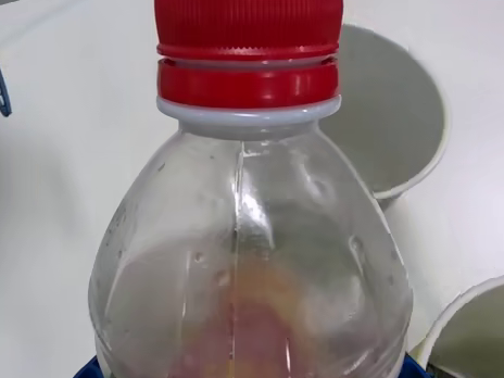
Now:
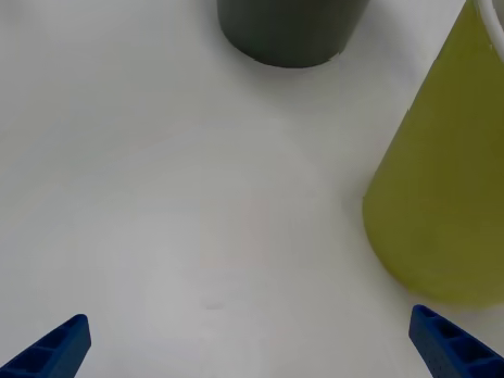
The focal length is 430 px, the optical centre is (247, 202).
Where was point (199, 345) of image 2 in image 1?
out of view
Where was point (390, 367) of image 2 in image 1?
out of view
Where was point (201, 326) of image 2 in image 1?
out of view
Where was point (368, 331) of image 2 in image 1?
out of view
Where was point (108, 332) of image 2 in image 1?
out of view
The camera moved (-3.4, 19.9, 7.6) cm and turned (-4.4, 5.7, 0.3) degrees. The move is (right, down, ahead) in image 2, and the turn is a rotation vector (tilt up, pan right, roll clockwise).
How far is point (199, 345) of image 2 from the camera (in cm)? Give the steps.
In image 1: out of view, so can't triangulate
Depth ≈ 32.2 cm
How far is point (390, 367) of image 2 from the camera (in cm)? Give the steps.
In image 1: out of view, so can't triangulate
Depth ≈ 33.7 cm
